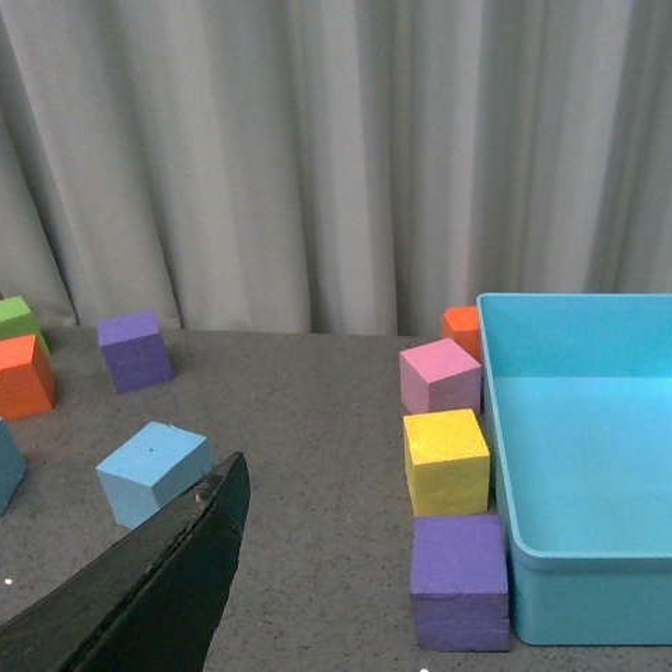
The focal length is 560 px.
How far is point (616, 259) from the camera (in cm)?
70.0
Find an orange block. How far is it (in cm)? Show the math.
Position in the image: (14, 381)
Edges: (2, 340), (19, 418)
Apparent span = √((19 - 2)² + (418 - 340)²) = 80 px
True span ≈ 8.5 cm
Distance = focal length · true span / apparent span = 560 · 8.5 / 80 = 59.5 cm
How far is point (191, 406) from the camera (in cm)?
58.8
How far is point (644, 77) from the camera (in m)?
0.590
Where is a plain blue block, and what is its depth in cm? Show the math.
Position in the image: (163, 458)
Edges: (109, 500), (196, 434)
Apparent span = √((196 - 109)² + (500 - 434)²) = 109 px
True span ≈ 8.1 cm
Distance = focal length · true span / apparent span = 560 · 8.1 / 109 = 41.6 cm
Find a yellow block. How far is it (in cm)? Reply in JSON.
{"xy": [445, 451], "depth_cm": 42.9}
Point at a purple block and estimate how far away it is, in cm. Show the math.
Position in the image: (458, 566)
Edges: (410, 586), (506, 582)
Apparent span = √((506 - 410)² + (586 - 582)²) = 96 px
True span ≈ 5.8 cm
Distance = focal length · true span / apparent span = 560 · 5.8 / 96 = 33.8 cm
